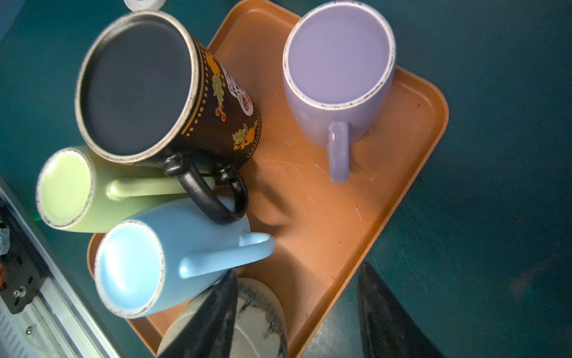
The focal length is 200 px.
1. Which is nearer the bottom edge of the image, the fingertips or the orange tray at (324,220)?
The fingertips.
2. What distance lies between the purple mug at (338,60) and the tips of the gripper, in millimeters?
127 mm.
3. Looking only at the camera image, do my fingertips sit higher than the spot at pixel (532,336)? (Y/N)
Y.
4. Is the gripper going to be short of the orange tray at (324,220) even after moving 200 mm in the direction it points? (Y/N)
N.
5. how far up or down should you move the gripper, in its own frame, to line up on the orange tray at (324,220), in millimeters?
52 mm down.
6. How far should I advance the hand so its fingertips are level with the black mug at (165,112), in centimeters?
7.1 cm.
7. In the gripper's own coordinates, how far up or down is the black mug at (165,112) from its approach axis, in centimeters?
5.9 cm up.
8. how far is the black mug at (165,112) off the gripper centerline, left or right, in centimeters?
8.1 cm to the left.
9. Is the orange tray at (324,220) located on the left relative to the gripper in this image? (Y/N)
N.
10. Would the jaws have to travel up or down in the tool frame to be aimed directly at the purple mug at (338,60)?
Up.
